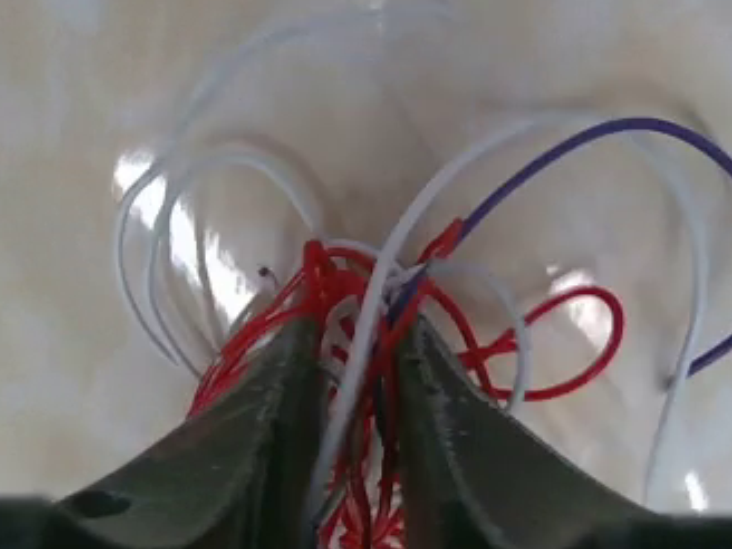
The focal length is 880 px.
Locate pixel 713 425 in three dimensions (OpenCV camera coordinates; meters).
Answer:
(0.065, 0.028, 0.165)

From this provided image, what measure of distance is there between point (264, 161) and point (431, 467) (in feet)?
0.27

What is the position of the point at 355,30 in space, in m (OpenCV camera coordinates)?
(-0.002, -0.039, 0.139)

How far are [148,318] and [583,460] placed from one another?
0.09 meters

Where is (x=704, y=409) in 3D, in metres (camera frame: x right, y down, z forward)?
(0.063, 0.025, 0.164)

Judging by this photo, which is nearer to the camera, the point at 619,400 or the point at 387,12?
the point at 387,12

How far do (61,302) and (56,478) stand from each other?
0.167 feet

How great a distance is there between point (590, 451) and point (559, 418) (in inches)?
0.39

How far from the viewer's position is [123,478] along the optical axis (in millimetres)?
83

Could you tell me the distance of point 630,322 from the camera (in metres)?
0.16

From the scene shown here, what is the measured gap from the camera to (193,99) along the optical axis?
0.15 meters

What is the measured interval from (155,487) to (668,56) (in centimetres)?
9.9

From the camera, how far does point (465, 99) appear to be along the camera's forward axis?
0.464 feet

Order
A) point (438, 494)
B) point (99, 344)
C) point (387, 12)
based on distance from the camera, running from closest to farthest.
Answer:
point (438, 494), point (387, 12), point (99, 344)

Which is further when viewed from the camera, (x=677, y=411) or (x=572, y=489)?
(x=677, y=411)

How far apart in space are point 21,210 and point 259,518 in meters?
0.12

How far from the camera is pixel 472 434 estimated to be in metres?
0.10

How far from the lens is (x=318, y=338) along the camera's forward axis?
138 millimetres

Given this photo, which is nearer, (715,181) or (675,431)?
(715,181)

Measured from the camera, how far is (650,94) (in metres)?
0.14

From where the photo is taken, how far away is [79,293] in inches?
6.99

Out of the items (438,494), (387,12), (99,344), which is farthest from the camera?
(99,344)

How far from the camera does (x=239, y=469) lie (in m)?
0.09
